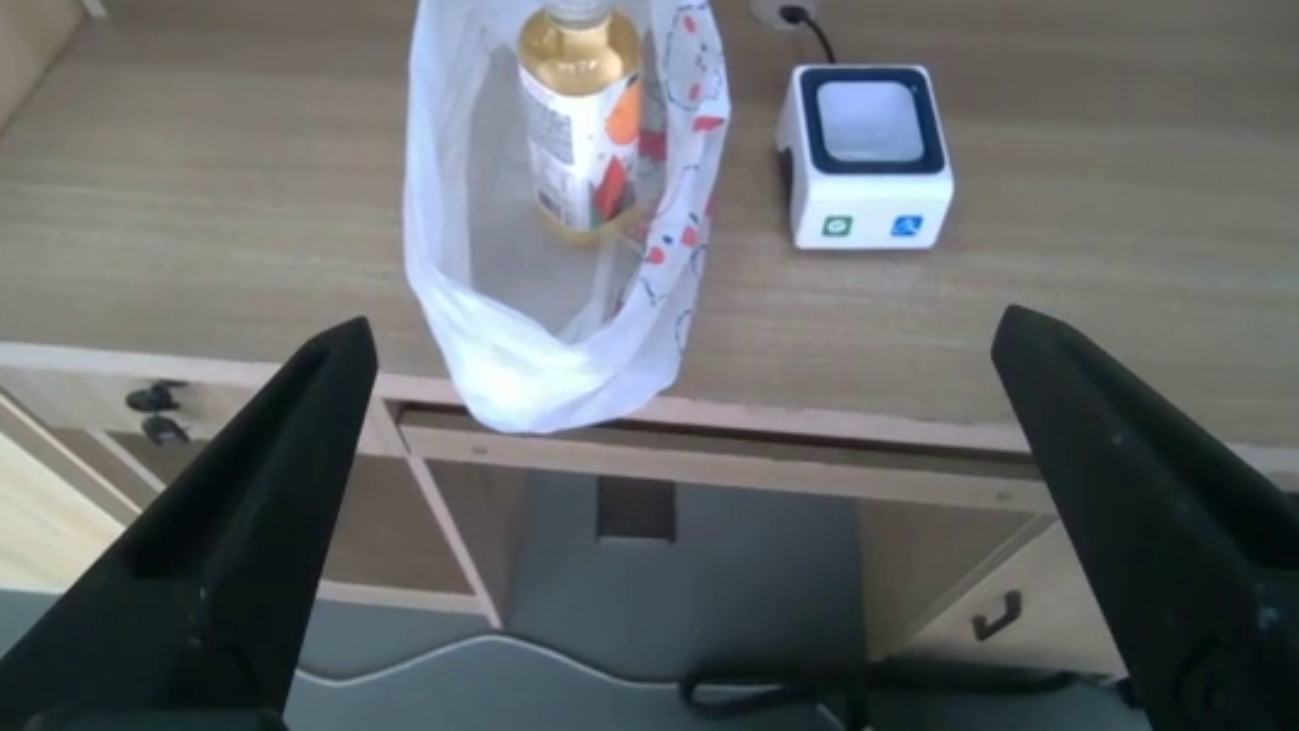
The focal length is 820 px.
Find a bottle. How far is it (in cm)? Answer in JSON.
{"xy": [583, 91], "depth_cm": 43.3}
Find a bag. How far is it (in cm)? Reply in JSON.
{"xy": [571, 367], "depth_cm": 40.8}
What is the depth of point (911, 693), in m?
1.041
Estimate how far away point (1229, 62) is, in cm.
63.1
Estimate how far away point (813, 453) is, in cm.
54.1
